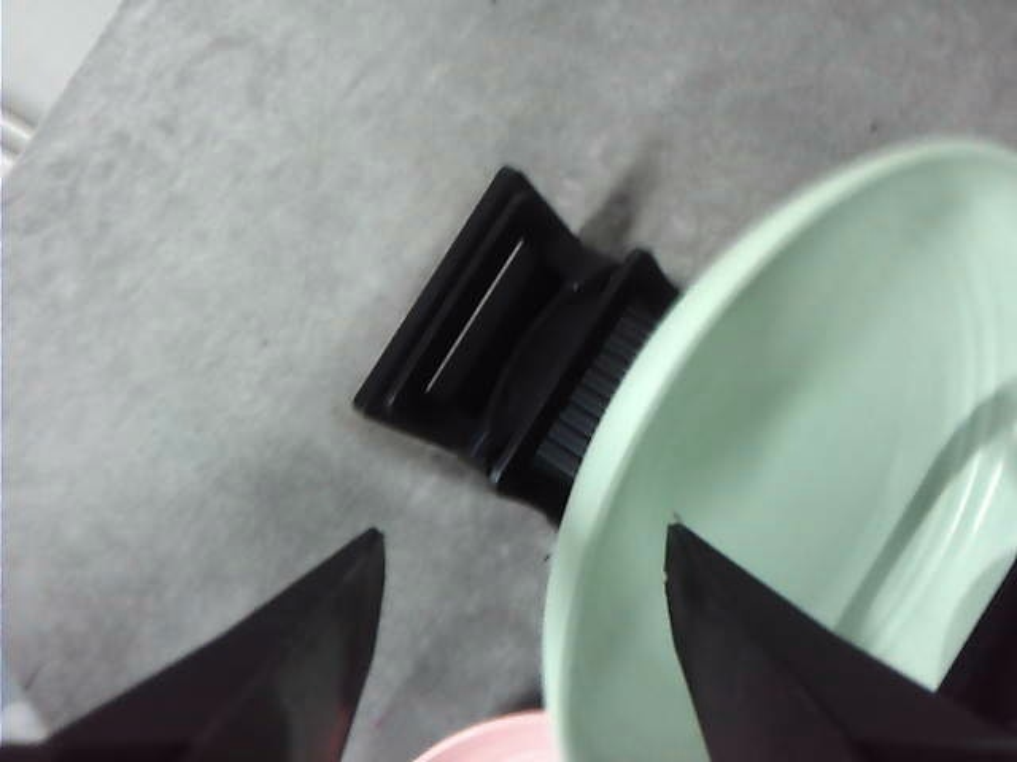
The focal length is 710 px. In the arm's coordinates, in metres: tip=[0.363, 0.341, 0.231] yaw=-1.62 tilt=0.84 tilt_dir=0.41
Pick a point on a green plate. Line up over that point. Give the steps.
Green plate: pixel (817, 408)
Where the gripper would land: (563, 561)
Offset right in the image ~ 0.046 m
Offset up in the image ~ 0.046 m
Image right, in the arm's axes = (cos(yaw), sin(yaw)) = (cos(-1.62), sin(-1.62)) = (-0.049, -0.999)
Image up, in the arm's axes = (-sin(yaw), cos(yaw)) = (0.999, -0.049)
Move = offset right * image right + offset up * image up = 0.046 * (-0.049, -0.999) + 0.046 * (0.999, -0.049) = (0.044, -0.048) m
Goal = tip + move = (0.363, 0.341) + (0.044, -0.048) = (0.407, 0.293) m
Distance to move = sqrt(0.044**2 + (-0.048)**2) = 0.065 m
Lined up before moving (within 0.02 m)? 0.065 >= 0.02, so no
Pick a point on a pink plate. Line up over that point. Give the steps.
Pink plate: pixel (517, 737)
Where the gripper would land: (563, 561)
Offset right in the image ~ -0.081 m
Offset up in the image ~ -0.047 m
Image right, in the arm's axes = (cos(yaw), sin(yaw)) = (cos(-1.62), sin(-1.62)) = (-0.049, -0.999)
Image up, in the arm's axes = (-sin(yaw), cos(yaw)) = (0.999, -0.049)
Move = offset right * image right + offset up * image up = -0.081 * (-0.049, -0.999) + (-0.047) * (0.999, -0.049) = (-0.043, 0.083) m
Goal = tip + move = (0.363, 0.341) + (-0.043, 0.083) = (0.320, 0.424) m
Distance to move = sqrt((-0.043)**2 + 0.083**2) = 0.093 m
Lined up before moving (within 0.02 m)? 0.093 >= 0.02, so no
